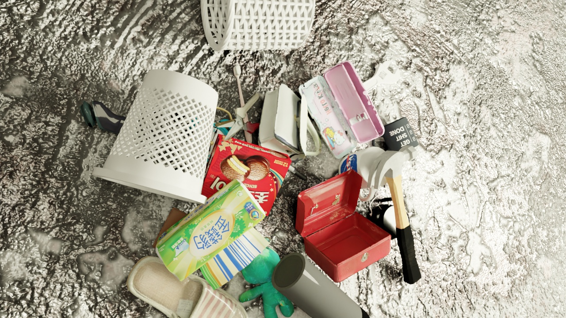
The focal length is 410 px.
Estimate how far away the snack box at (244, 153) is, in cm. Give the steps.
Edge pixels: (209, 161), (282, 183)
Actual size ≈ 15.7 cm
Apparent size = √((282 - 209)² + (183 - 161)²) = 76 px
Depth = focal length · actual size / apparent size = 410 · 15.7 / 76 = 84.7 cm
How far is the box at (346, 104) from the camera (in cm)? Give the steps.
Edge pixels: (326, 71), (365, 142)
Actual size ≈ 19.6 cm
Apparent size = √((365 - 326)² + (142 - 71)²) = 81 px
Depth = focal length · actual size / apparent size = 410 · 19.6 / 81 = 99.2 cm
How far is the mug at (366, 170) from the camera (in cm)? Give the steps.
Edge pixels: (366, 148), (366, 201)
Actual size ≈ 12.5 cm
Apparent size = 201 - 148 = 53 px
Depth = focal length · actual size / apparent size = 410 · 12.5 / 53 = 96.7 cm
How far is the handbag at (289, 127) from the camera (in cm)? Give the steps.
Edge pixels: (290, 89), (290, 159)
Actual size ≈ 15.5 cm
Apparent size = 159 - 89 = 70 px
Depth = focal length · actual size / apparent size = 410 · 15.5 / 70 = 90.8 cm
